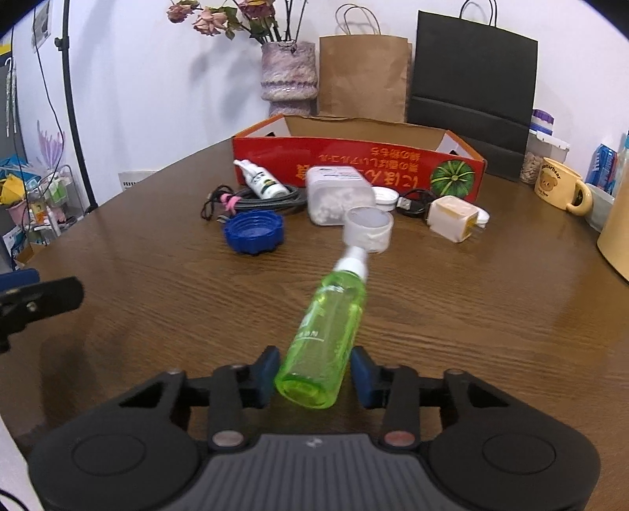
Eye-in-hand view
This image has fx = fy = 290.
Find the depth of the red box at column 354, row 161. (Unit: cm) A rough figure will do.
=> 33 centimetres
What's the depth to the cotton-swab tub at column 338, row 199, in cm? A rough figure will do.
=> 28 centimetres
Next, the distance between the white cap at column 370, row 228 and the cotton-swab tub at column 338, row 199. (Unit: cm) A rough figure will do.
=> 6 centimetres
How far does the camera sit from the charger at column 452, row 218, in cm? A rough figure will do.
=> 27 centimetres
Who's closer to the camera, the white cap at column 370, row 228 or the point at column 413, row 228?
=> The white cap at column 370, row 228
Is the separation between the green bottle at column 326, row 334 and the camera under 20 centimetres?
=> Yes
